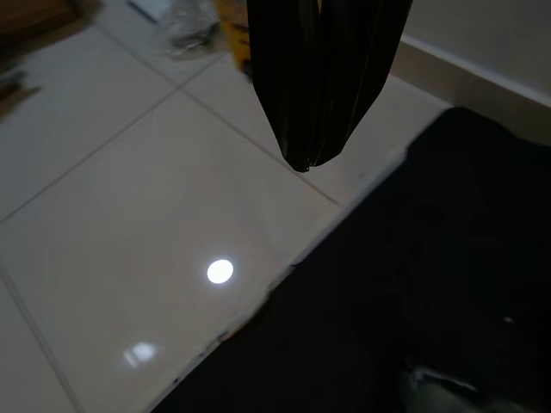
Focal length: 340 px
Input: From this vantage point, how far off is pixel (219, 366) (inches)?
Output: 23 inches
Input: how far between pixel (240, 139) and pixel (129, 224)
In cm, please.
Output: 32 centimetres
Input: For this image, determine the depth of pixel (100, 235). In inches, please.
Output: 31 inches
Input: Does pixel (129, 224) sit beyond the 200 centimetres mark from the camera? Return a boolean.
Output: false
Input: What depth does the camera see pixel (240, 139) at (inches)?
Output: 32 inches
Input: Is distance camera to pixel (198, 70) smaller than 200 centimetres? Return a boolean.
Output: true
